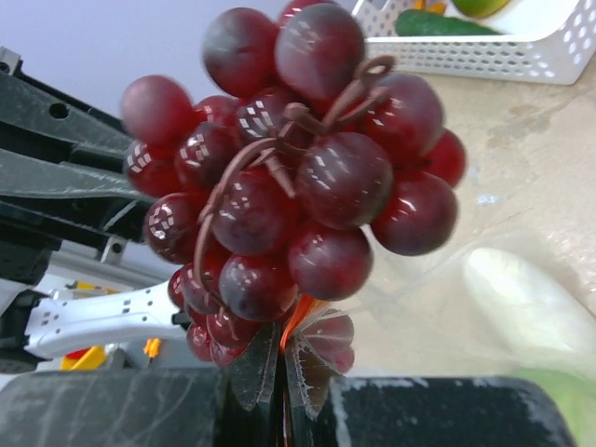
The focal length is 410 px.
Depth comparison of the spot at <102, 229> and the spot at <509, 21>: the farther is the spot at <509, 21>.
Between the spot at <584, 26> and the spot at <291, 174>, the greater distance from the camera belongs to the spot at <584, 26>.
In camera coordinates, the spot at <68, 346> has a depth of 0.469 m.
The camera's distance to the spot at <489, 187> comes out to 0.402 m.
